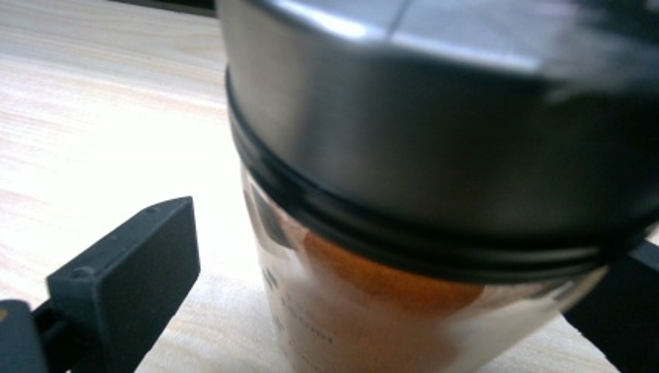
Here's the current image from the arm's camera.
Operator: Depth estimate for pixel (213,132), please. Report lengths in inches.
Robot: 12.8 inches
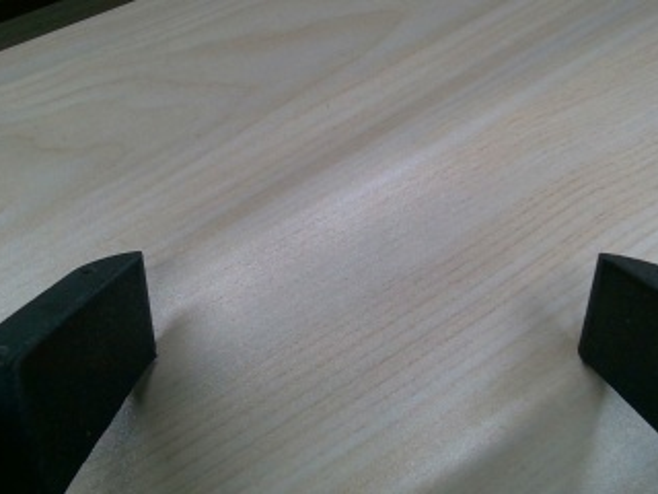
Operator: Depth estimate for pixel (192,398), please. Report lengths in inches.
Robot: 5.2 inches
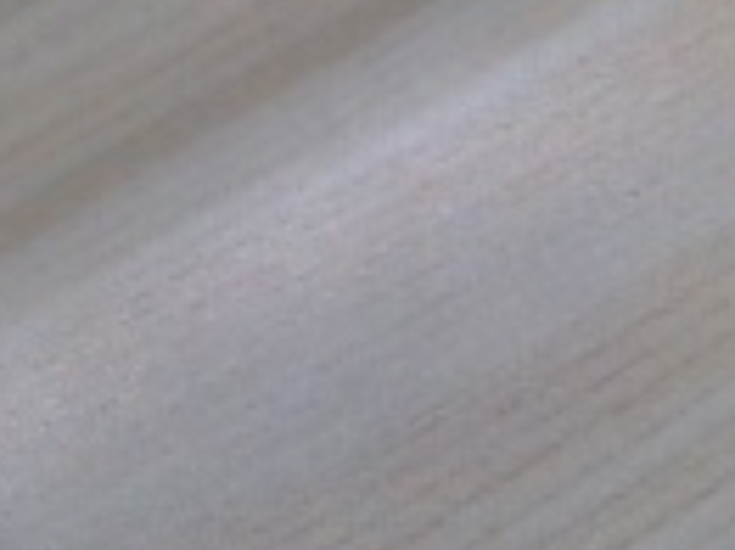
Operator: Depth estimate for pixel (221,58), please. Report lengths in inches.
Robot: 6.8 inches
